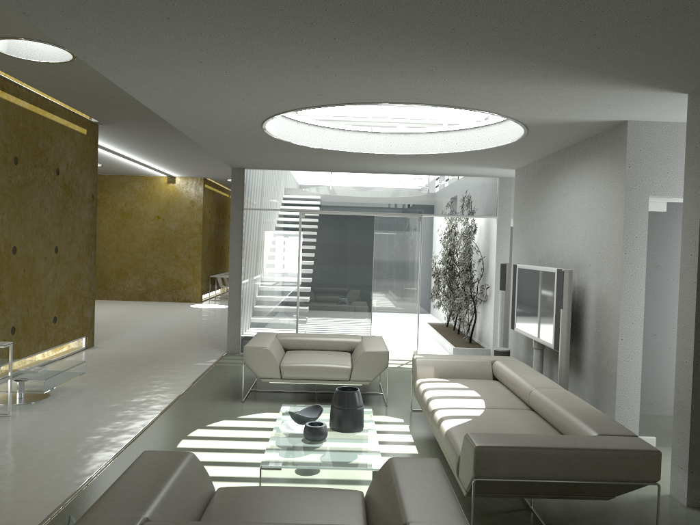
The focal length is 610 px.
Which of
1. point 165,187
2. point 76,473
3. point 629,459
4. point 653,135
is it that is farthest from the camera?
point 165,187

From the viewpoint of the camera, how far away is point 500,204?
8873 mm

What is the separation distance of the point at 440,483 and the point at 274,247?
6454 mm

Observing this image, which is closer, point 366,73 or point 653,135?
point 366,73

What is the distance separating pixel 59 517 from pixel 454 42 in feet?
11.3

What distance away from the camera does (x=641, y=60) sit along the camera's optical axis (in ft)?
11.1

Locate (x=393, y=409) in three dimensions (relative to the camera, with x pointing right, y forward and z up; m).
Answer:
(0.43, 6.04, -1.47)

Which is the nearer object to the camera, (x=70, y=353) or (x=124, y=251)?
(x=70, y=353)

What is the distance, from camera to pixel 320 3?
273 cm

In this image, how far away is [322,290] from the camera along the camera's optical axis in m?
8.83

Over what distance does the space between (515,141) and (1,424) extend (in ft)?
17.6

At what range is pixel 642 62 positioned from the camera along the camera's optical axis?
3415 mm

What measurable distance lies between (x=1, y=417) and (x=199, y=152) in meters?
6.95

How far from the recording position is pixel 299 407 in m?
5.29

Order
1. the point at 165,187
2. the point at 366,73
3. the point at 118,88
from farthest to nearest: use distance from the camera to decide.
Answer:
1. the point at 165,187
2. the point at 118,88
3. the point at 366,73

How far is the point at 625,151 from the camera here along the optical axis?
4919 millimetres

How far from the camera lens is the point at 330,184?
8.83 meters

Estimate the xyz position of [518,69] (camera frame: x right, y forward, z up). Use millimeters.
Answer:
(1005, 3616, 1152)

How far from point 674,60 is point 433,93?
59.2 inches

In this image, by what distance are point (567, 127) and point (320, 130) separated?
105 inches

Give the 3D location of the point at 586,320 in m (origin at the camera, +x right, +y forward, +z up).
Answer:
(2.18, 5.59, -0.54)

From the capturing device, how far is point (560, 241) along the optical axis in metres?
6.29
